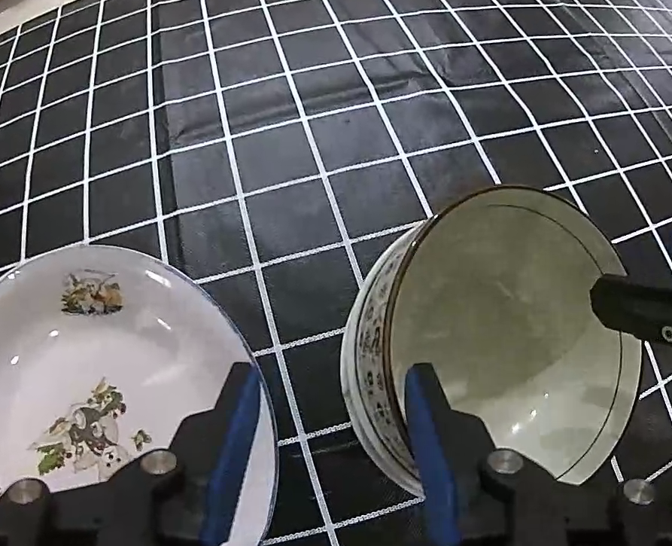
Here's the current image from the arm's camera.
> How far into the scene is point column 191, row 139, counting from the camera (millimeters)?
The distance from the camera to point column 191, row 139 is 285mm.
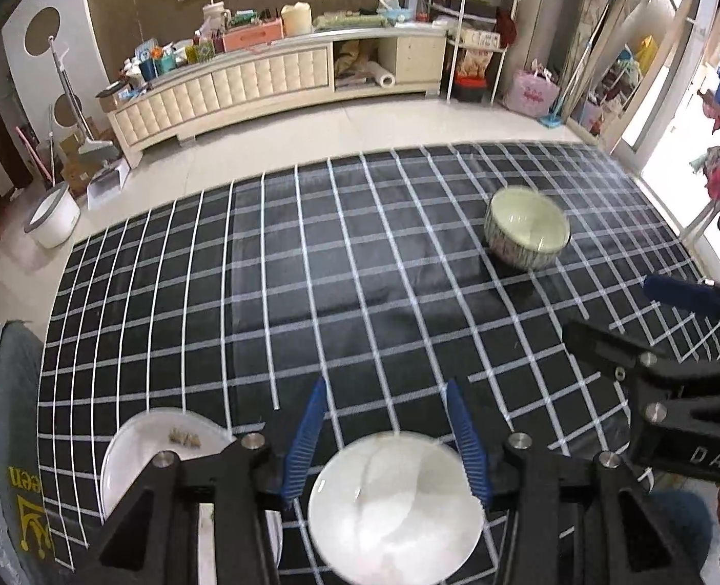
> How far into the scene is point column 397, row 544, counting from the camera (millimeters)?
The distance from the camera to point column 397, row 544 is 189mm.
